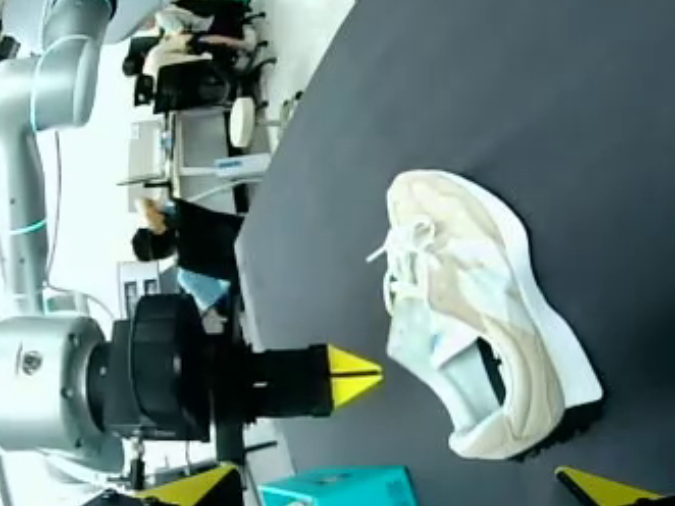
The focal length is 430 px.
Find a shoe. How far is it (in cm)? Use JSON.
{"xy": [476, 331], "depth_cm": 30.3}
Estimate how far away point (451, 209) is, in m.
0.351
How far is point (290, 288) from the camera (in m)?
0.855
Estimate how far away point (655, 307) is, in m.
0.269
